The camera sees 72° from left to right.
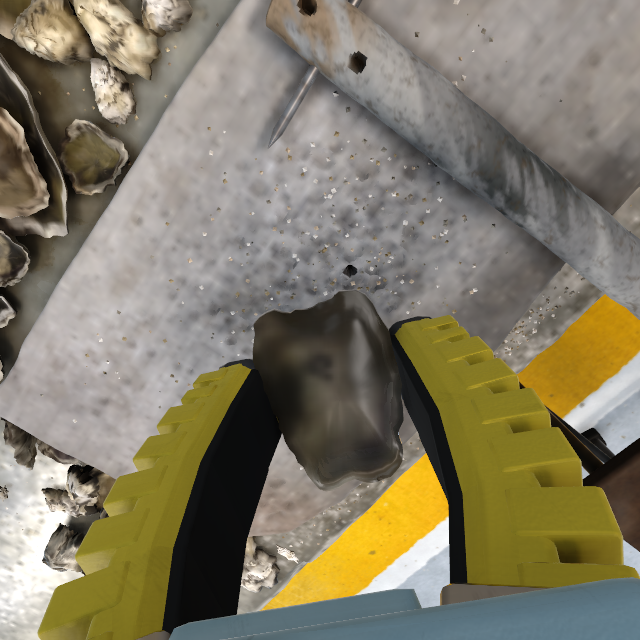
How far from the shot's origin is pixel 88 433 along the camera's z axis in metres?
0.24

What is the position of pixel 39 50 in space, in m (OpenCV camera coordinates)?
(-0.123, -0.118, 0.193)

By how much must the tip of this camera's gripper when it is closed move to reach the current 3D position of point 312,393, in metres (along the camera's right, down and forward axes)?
(-0.006, 0.003, 0.004)

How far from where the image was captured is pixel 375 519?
884 millimetres

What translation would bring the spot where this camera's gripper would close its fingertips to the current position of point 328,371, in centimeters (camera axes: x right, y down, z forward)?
(-0.1, -0.5, 0.2)

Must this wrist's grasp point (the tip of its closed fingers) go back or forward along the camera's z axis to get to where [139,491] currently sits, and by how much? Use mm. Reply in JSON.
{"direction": "back", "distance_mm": 47}

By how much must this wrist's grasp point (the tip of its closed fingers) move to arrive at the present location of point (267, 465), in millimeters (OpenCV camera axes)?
(-19, 22, -9)

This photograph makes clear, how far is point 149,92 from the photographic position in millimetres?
210

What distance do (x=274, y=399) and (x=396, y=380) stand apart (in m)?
0.04

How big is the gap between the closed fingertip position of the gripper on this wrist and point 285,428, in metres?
0.02

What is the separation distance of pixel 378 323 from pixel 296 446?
50mm

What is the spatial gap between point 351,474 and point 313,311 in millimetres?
56

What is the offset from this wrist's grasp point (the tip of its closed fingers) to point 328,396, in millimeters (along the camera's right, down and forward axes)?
(-1, 4, 5)

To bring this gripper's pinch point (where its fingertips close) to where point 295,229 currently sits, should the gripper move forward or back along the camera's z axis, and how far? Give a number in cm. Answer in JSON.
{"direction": "forward", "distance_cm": 5.4}

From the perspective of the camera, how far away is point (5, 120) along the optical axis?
207 mm

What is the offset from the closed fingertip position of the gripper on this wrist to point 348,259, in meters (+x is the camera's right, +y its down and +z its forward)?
(0.009, -0.048, 0.060)

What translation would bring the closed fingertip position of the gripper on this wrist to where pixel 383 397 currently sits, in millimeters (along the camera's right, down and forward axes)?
(16, 3, -1)

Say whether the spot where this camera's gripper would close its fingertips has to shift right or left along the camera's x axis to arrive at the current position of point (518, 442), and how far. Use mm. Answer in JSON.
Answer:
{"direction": "right", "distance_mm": 30}

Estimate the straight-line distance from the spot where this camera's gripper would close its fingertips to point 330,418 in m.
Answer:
0.01

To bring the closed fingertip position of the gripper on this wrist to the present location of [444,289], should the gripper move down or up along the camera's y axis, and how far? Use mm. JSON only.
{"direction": "up", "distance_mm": 35}
